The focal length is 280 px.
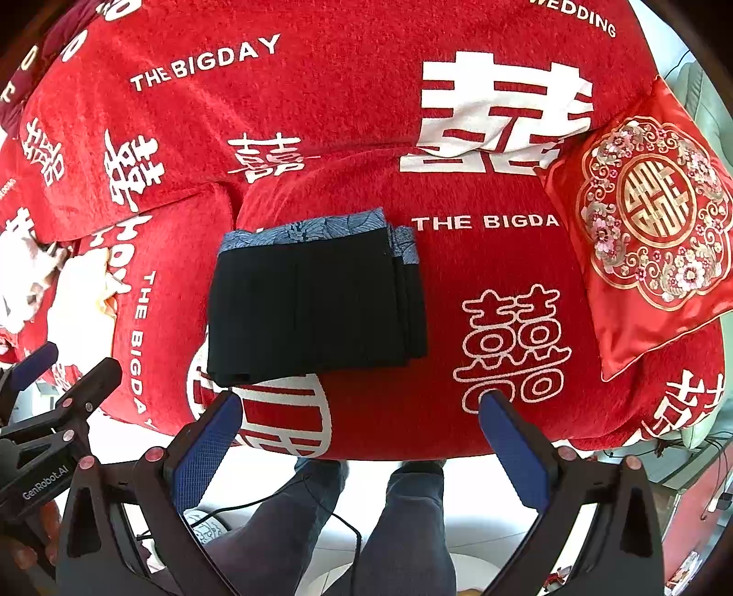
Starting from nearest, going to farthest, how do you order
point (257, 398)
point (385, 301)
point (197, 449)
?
point (197, 449) → point (385, 301) → point (257, 398)

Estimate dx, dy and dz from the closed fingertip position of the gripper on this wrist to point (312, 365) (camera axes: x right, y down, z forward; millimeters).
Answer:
(-56, 23, 186)

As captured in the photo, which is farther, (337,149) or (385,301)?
(337,149)

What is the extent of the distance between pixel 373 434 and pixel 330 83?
54.1 cm

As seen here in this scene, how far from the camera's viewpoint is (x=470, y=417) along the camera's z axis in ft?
1.164

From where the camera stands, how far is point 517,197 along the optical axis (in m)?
0.424

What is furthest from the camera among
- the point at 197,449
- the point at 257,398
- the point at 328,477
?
the point at 328,477

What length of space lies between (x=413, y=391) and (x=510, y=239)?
0.284 m

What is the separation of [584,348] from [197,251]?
0.715m

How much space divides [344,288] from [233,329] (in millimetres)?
155

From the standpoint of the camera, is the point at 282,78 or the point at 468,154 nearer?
the point at 282,78

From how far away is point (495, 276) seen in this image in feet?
1.261

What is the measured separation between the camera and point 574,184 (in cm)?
35.0

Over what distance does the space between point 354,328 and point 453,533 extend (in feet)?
3.014

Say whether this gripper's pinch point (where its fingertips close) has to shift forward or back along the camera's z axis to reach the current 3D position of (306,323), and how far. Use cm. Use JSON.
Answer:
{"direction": "forward", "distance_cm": 19.7}

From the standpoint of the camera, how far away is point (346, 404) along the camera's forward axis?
37.5 cm

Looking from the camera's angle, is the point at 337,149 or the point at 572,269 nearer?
the point at 572,269

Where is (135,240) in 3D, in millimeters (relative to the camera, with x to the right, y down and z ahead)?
(-551, -177, 511)

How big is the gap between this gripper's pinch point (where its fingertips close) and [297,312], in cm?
21.9

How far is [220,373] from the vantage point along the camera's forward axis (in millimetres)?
343

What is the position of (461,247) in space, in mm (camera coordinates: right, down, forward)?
(154, -101, 404)

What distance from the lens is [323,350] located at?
315mm

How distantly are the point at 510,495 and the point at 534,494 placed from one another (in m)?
0.997

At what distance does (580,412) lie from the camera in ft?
1.107

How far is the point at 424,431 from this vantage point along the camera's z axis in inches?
14.34

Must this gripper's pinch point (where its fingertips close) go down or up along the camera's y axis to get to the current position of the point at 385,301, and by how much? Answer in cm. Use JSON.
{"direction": "up", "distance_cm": 4.9}

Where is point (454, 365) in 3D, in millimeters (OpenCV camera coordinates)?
(128, 70, 364)
